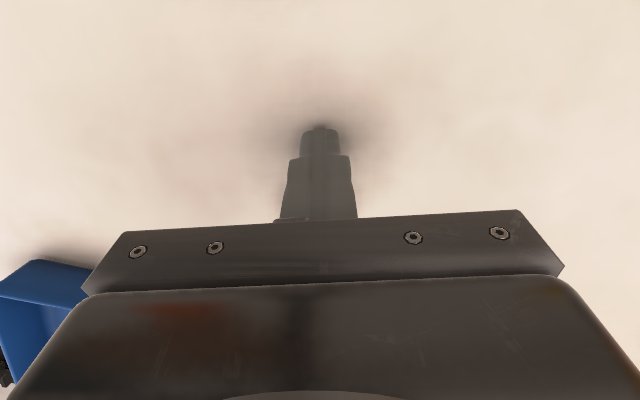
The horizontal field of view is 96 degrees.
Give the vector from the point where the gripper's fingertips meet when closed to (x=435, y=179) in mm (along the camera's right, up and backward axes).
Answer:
(69, -18, -12)

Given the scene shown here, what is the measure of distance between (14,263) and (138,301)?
237mm

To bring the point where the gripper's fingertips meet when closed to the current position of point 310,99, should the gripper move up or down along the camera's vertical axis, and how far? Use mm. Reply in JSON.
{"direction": "up", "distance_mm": 23}

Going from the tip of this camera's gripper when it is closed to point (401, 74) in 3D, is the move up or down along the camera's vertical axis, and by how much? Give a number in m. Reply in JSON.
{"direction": "up", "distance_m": 0.034}

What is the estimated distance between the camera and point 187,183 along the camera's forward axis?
0.178m

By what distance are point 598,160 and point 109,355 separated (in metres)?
0.235

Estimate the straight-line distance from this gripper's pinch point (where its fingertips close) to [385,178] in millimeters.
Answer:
44

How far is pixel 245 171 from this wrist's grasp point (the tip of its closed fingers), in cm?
4.9

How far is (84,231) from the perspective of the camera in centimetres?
19.6

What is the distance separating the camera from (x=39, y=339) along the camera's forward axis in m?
0.231

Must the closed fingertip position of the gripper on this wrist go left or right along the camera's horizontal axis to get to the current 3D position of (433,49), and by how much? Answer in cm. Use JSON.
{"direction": "right", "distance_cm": 5.5}

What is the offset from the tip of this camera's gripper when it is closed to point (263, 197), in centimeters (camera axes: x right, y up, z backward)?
(-3.6, -2.9, -2.0)

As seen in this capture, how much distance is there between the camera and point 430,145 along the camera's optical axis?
164mm

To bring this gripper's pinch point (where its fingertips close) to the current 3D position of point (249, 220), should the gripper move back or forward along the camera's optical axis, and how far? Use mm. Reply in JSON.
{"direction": "forward", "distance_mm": 28}

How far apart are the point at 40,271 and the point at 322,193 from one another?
0.216 meters

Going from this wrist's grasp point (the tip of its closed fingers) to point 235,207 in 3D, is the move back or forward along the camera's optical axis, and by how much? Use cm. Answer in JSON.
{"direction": "forward", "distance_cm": 2.4}

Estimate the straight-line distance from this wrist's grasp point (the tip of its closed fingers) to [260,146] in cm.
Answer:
3.5

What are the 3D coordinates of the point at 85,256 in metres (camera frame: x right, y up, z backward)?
(-0.168, -0.040, -0.206)

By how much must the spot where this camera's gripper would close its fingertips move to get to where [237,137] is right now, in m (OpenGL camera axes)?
(-0.048, 0.005, -0.003)

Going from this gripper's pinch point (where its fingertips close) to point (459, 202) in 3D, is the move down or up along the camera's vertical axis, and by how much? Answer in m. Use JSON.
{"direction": "down", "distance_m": 0.032}
